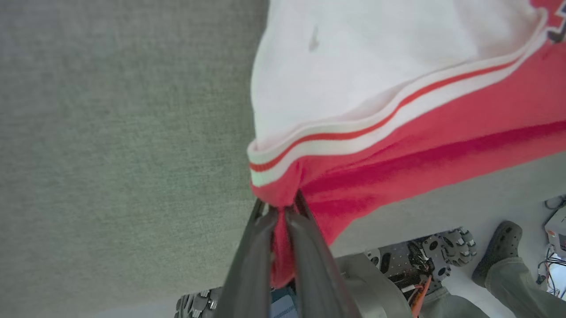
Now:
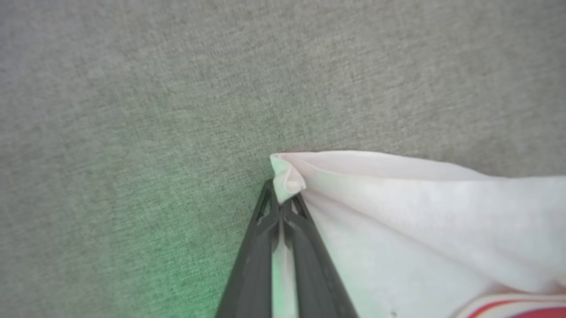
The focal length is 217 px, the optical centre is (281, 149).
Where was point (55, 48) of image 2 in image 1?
out of view
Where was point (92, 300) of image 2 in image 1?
out of view
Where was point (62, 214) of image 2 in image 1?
out of view
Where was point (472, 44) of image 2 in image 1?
out of view
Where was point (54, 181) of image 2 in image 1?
out of view
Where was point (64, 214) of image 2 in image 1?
out of view
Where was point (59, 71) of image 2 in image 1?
out of view
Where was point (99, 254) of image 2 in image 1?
out of view
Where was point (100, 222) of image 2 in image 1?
out of view
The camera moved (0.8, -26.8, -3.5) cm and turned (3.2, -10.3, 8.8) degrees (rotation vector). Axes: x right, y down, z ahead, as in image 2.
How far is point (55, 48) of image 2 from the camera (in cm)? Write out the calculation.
In image 1: out of view, so can't triangulate
Depth by eye ≈ 9.4 cm
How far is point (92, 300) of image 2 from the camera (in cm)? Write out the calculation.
In image 1: out of view, so can't triangulate
Depth by eye ≈ 10.6 cm
